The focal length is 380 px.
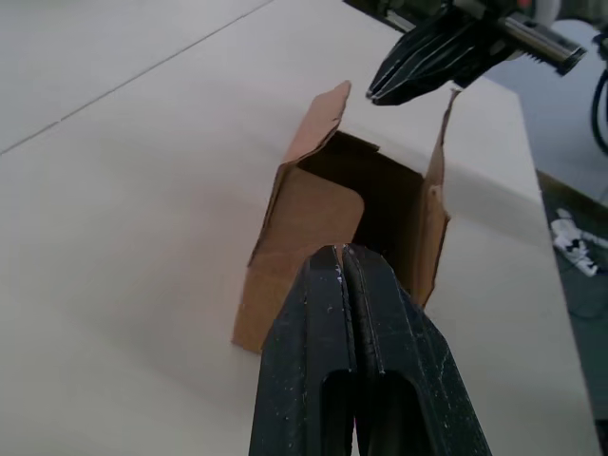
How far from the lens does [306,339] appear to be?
2.46 inches

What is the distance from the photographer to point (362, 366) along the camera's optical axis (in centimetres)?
6.0

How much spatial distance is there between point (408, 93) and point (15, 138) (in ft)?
0.75

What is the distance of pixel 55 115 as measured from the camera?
24.4 centimetres

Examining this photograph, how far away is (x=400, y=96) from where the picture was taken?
0.19 meters

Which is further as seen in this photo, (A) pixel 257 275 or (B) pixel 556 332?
(B) pixel 556 332

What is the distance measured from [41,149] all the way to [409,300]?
0.25m

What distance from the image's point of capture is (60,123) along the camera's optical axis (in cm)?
24.6

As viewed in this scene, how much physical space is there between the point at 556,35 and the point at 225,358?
226 mm

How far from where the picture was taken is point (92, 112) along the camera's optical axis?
26.2 centimetres

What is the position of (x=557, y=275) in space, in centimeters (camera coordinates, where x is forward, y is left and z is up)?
(32.2, -21.9, -4.2)

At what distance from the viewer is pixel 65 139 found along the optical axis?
9.40 inches

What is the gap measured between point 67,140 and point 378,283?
245mm

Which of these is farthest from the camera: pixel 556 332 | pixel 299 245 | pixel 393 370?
pixel 556 332

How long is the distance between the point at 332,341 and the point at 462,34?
0.605 feet

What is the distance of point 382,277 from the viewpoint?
7.3 cm

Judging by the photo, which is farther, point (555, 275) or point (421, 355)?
point (555, 275)

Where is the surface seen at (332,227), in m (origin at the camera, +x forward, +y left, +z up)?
(0.139, -0.010, 0.000)

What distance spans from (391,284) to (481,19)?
17.3 centimetres

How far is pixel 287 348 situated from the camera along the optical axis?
6.3 cm

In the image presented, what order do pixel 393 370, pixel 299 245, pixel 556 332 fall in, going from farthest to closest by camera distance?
1. pixel 556 332
2. pixel 299 245
3. pixel 393 370

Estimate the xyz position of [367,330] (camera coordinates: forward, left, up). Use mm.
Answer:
(62, -10, -17)

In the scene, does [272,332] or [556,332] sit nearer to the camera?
[272,332]
